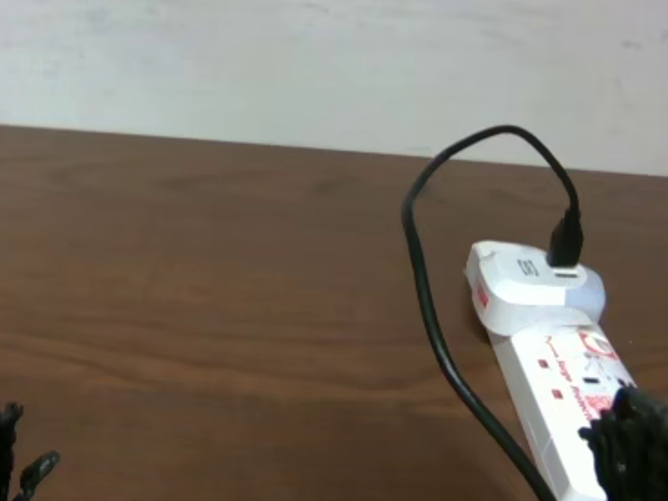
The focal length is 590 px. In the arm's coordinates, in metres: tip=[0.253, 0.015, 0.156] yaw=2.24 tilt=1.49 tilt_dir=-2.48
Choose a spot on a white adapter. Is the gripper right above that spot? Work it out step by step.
White adapter: pixel (540, 304)
Spot straight below the gripper: below the image
Gap right in the image ≈ 0.142 m
Gap up in the image ≈ 0.204 m
Image right, in the arm's axes = (cos(yaw), sin(yaw)) = (cos(2.24), sin(2.24)) = (-0.620, 0.784)
Image up, in the arm's axes = (-sin(yaw), cos(yaw)) = (-0.784, -0.620)
Move = gap right × image right + gap up × image up = 0.142 × (-0.620, 0.784) + 0.204 × (-0.784, -0.620) = (-0.248, -0.015) m
Target = tip + move = (0.253, 0.015) + (-0.248, -0.015) = (0.005, 0.000) m
Distance to move = √((-0.248)² + (-0.015)²) = 0.248 m
Lined up (within 0.02 m)? 0.248 ≥ 0.02, so no
